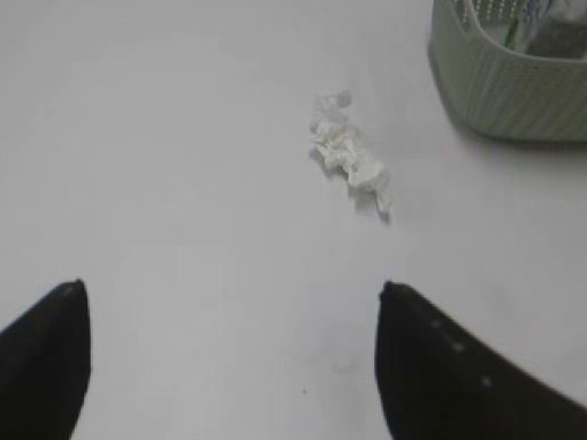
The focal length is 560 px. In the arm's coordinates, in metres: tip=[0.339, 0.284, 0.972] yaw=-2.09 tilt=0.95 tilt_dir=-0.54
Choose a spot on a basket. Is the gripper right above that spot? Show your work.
Basket: pixel (495, 86)
Going straight down, the gripper lands: below the image
Gap right in the image: about 0.180 m
Gap up in the image: about 0.217 m
Image right, in the arm's axes = (cos(yaw), sin(yaw)) = (cos(-2.09), sin(-2.09)) = (-0.496, -0.868)
Image up, in the arm's axes = (-sin(yaw), cos(yaw)) = (0.868, -0.496)
Move = gap right * image right + gap up * image up = 0.180 * (-0.496, -0.868) + 0.217 * (0.868, -0.496) = (0.099, -0.264) m
Goal = tip + move = (0.339, 0.284) + (0.099, -0.264) = (0.438, 0.020) m
Length of the move = sqrt(0.099^2 + (-0.264)^2) = 0.282 m
Lined up (within 0.02 m)? 0.282 >= 0.02, so no
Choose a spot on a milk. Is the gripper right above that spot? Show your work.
Milk: pixel (555, 0)
Going straight down, the gripper lands: below the image
Gap right in the image: about 0.219 m
Gap up in the image: about 0.264 m
Image right, in the arm's axes = (cos(yaw), sin(yaw)) = (cos(-2.09), sin(-2.09)) = (-0.496, -0.868)
Image up, in the arm's axes = (-sin(yaw), cos(yaw)) = (0.868, -0.496)
Move = gap right * image right + gap up * image up = 0.219 * (-0.496, -0.868) + 0.264 * (0.868, -0.496) = (0.121, -0.321) m
Goal = tip + move = (0.339, 0.284) + (0.121, -0.321) = (0.460, -0.037) m
Length of the move = sqrt(0.121^2 + (-0.321)^2) = 0.343 m
Lined up (within 0.02 m)? 0.343 >= 0.02, so no
